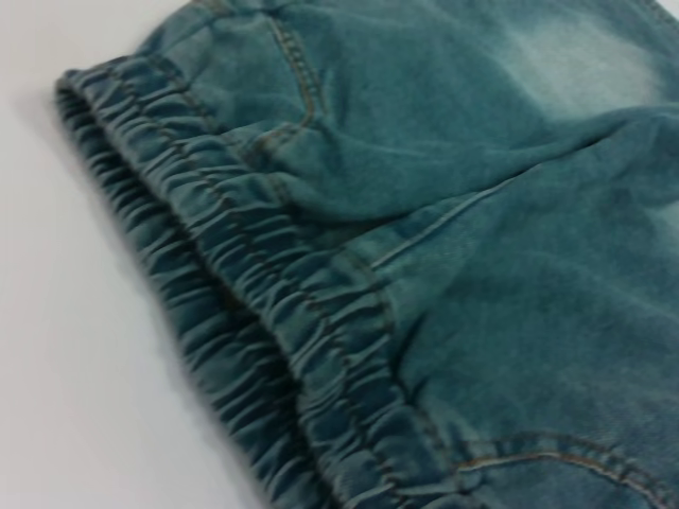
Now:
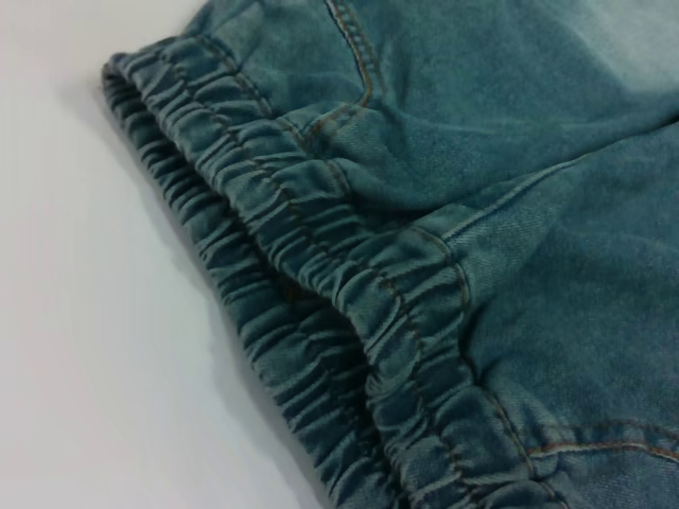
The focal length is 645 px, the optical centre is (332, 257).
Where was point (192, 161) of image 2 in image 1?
[138, 171]
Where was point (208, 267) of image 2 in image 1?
[151, 273]
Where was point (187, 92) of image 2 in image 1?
[136, 107]
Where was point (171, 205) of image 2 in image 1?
[117, 213]
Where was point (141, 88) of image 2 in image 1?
[92, 101]
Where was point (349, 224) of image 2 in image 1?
[287, 234]
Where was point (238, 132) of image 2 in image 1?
[184, 145]
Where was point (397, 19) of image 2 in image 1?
[338, 48]
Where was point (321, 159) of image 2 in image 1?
[262, 173]
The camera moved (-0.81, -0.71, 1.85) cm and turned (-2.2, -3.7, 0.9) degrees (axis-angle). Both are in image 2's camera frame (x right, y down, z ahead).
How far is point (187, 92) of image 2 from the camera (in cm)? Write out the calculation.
Match in image 1: (136, 107)
Lens distortion: small
Without the rotation = (136, 107) rotated by (2.2, 3.7, -0.9) degrees = (177, 86)
Parallax in x = 177 - 187 = -10 px
Pixels from centre = 177 - 332 = -155 px
Depth = (focal length * move right - pixels from centre * move ahead) / parallax = (645 * (-0.81) - (-155) * 1.85) / (-10) = (-522.45 - (-286.75)) / (-10) = -235.7 / (-10) = 23.6 cm
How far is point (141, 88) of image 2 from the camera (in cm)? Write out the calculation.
Match in image 1: (92, 101)
Lens distortion: small
Without the rotation = (92, 101) rotated by (2.2, 3.7, -0.9) degrees = (134, 82)
Parallax in x = 134 - 141 = -7 px, too small to triangulate
Depth ≈ 24.2 cm
